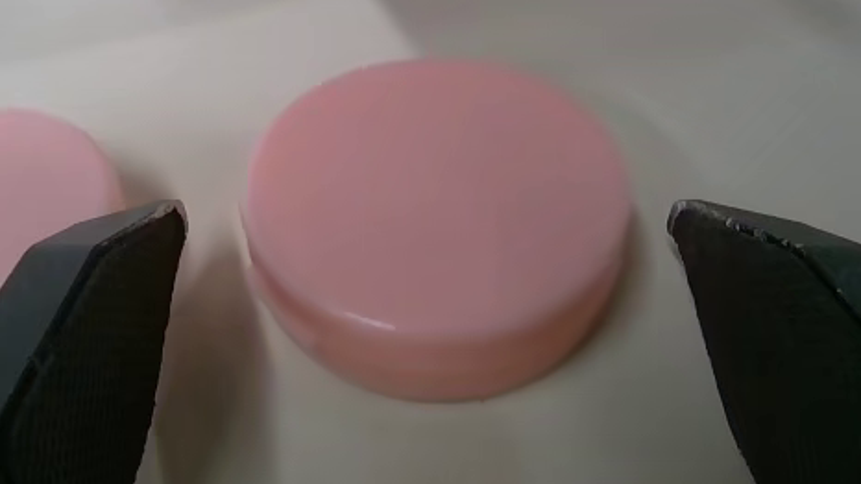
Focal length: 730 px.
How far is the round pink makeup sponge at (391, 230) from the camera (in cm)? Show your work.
Actual span ≈ 5.3 cm
Edge pixels: (244, 230), (627, 230)
Apparent span = 627 - 244 = 383 px
Distance from the camera = focal length × actual span / apparent span = 730 × 5.3 / 383 = 10.1 cm
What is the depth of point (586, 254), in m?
0.097
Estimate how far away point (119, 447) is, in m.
0.074
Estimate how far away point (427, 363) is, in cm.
9.1
